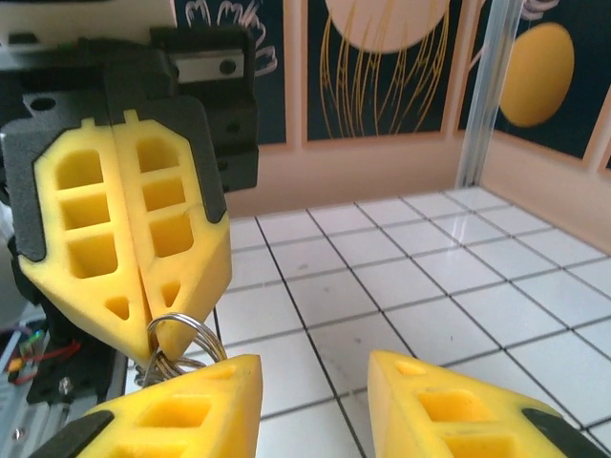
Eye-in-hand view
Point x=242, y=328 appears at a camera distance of 449 mm.
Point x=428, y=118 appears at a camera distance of 803 mm.
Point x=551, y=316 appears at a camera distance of 465 mm.
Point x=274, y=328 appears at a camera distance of 449 mm.
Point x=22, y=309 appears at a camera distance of 476 mm.
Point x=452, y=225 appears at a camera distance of 673 mm.
